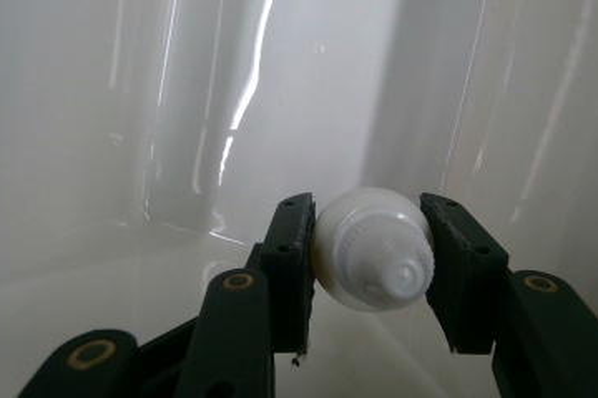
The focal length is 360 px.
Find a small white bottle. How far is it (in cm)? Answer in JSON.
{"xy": [371, 244], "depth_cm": 8.2}
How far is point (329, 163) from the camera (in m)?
0.184
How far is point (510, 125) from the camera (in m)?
0.179
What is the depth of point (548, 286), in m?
0.070
